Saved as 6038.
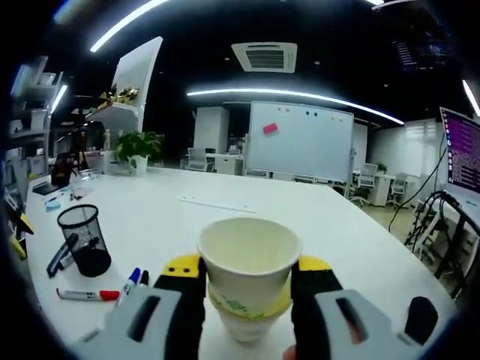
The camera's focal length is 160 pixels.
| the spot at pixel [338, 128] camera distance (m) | 1.1 |
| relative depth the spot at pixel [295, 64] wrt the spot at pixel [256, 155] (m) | 0.7 |
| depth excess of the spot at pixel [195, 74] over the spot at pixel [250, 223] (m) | 2.7 |
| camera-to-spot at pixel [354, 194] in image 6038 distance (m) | 3.2 |
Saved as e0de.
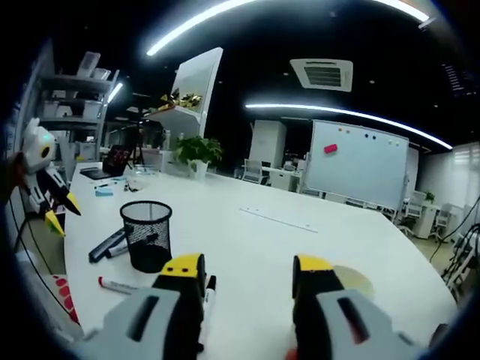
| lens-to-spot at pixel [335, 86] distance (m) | 2.1 |
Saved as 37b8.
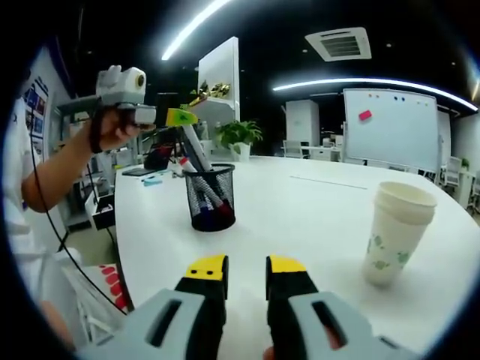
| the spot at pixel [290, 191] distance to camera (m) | 0.4 |
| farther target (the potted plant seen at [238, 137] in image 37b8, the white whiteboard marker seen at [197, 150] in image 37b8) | potted plant |
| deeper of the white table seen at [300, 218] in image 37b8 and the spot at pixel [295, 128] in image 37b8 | spot at pixel [295, 128] in image 37b8 |
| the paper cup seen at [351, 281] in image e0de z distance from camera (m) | 0.1 |
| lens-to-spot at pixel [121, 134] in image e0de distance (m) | 5.0 |
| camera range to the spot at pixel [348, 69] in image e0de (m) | 1.5 |
